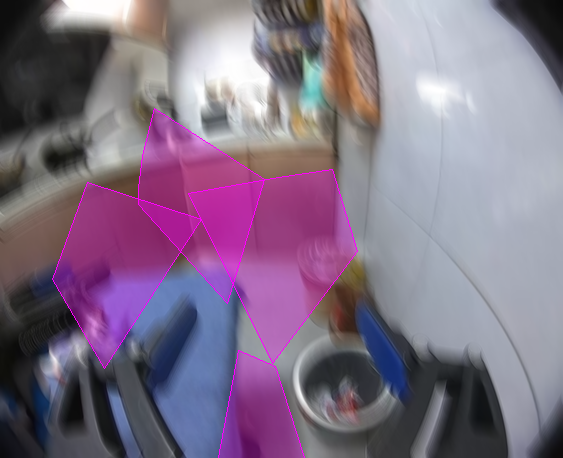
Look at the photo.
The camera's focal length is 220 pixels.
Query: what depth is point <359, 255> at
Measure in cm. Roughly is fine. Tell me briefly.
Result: Its depth is about 92 centimeters.
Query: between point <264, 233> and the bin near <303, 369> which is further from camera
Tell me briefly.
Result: That would be point <264, 233>.
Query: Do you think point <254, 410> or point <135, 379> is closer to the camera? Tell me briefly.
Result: Going with point <135, 379>.
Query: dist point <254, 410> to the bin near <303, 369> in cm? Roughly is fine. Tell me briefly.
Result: Around 30 centimeters, point to point.
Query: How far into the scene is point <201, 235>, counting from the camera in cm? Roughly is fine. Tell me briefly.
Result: The depth is 137 centimeters.
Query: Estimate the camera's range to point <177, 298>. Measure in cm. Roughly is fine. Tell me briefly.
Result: Looks like 43 centimeters.
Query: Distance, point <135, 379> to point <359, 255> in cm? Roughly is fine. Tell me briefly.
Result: 97 centimeters
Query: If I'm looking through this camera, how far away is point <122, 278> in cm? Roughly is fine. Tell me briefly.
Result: The camera is 50 centimeters from point <122, 278>.
